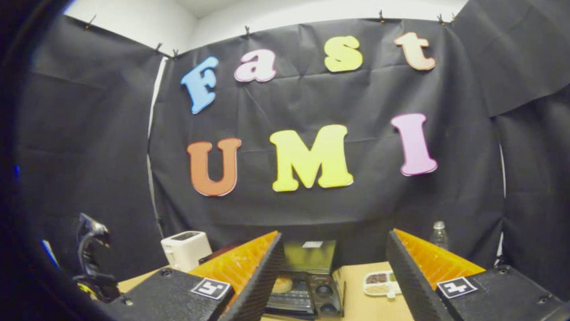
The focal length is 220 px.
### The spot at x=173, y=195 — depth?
It's 106.7 cm away.

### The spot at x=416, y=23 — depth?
It's 82.9 cm away.

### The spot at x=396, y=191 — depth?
It's 78.6 cm away.

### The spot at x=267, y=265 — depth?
It's 11.4 cm away.

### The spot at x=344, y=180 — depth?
It's 87.2 cm away.

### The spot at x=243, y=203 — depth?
It's 97.6 cm away.

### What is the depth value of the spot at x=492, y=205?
It's roughly 60.7 cm from the lens.

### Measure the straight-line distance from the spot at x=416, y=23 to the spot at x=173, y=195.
Straight line: 180.9 cm.

